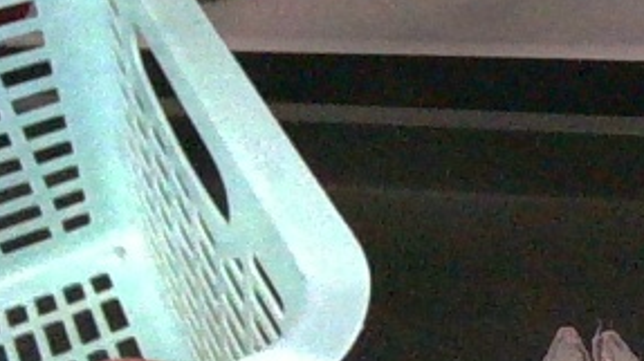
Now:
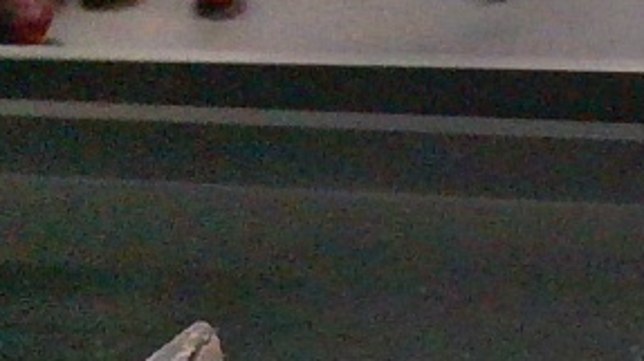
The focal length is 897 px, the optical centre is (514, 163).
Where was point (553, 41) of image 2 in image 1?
[552, 24]
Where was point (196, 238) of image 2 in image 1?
hidden
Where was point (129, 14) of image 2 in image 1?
out of view
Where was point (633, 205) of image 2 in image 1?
[636, 201]
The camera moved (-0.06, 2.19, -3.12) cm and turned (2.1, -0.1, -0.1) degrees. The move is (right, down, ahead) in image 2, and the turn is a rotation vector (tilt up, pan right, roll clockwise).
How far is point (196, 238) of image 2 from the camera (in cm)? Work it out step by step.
Same point in image 1: hidden, so can't triangulate
Depth: about 74.3 cm
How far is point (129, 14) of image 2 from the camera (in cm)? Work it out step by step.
Same point in image 1: out of view, so can't triangulate
Depth: about 111.2 cm
